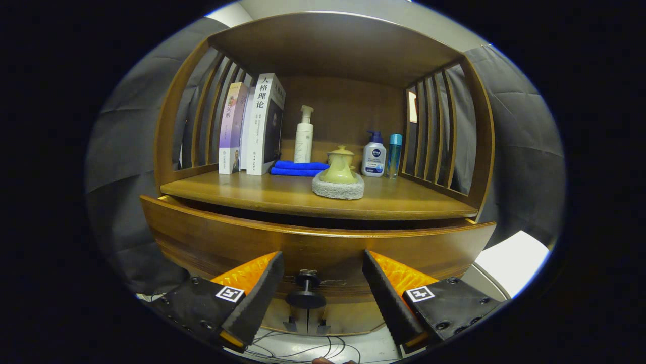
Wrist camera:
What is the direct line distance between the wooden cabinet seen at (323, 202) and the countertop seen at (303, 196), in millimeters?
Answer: around 31 mm
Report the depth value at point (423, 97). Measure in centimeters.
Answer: around 35.6 cm
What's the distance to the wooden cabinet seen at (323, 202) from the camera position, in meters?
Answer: around 0.191 m
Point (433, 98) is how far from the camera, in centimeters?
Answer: around 31.2 cm
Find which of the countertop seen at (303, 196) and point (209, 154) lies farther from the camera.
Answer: point (209, 154)
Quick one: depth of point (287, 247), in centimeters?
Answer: around 12.9 cm
